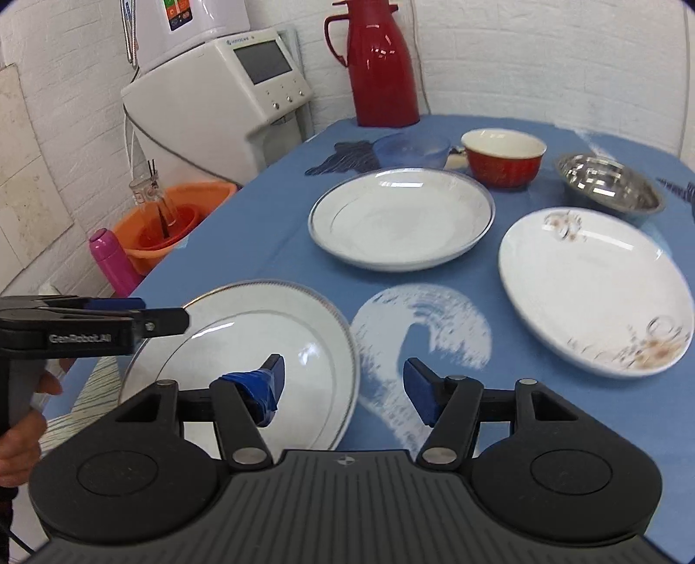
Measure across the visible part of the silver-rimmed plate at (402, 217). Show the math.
Physical size ≈ 17.2 cm
Edges: (308, 228), (495, 212)
Size in the image = √((495 − 308)² + (228 − 212)²) = 188 px
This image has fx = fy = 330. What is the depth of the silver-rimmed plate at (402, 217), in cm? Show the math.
Distance from the camera = focal length × physical size / size in the image = 330 × 17.2 / 188 = 30.2 cm
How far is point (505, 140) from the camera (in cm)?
36.6
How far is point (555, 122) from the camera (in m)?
0.550
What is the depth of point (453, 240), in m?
0.283
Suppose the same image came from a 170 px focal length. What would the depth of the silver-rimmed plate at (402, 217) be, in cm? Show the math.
Distance from the camera = focal length × physical size / size in the image = 170 × 17.2 / 188 = 15.6 cm
